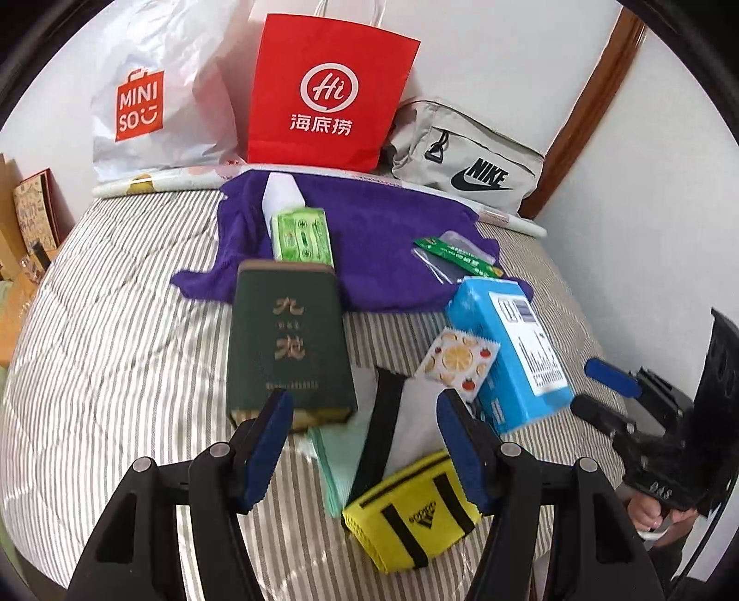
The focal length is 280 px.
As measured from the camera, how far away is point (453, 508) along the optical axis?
0.18 m

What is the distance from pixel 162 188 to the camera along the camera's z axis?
302 mm

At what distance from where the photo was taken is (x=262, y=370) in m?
0.16

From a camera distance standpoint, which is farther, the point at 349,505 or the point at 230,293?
the point at 230,293

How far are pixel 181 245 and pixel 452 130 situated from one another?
17.90 inches

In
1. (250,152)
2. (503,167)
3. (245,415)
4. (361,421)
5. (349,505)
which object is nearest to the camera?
(245,415)

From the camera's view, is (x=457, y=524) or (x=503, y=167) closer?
(x=457, y=524)

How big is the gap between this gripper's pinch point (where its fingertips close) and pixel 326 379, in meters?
0.04

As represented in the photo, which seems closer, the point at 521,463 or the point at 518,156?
the point at 521,463

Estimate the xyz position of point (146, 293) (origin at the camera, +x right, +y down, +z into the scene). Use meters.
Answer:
(-0.221, -0.027, 0.225)

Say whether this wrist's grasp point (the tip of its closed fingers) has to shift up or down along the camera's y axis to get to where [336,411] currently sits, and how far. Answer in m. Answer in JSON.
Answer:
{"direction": "down", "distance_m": 0.019}

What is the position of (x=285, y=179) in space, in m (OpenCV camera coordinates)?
(-0.094, -0.167, 0.298)

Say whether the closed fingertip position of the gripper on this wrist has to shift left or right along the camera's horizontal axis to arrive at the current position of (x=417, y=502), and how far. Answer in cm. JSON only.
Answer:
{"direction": "right", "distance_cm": 3.9}

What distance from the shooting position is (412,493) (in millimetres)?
177

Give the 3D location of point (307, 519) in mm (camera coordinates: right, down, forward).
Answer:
(-41, 142, 163)

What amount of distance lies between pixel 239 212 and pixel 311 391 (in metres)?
0.22

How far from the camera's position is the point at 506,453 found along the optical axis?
7.1 cm

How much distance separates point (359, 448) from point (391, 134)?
49.0cm

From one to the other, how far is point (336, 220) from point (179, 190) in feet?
0.81

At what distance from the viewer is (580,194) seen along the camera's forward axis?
0.52 metres

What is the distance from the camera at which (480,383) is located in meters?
0.23

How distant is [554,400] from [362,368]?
0.593 ft

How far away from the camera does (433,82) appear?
1.313 feet

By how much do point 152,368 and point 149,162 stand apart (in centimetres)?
30.9

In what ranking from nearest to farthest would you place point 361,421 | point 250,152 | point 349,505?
point 349,505 → point 361,421 → point 250,152

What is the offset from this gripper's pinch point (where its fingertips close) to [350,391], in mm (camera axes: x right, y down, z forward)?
(-8, 8, 37)

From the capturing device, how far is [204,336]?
22.2cm
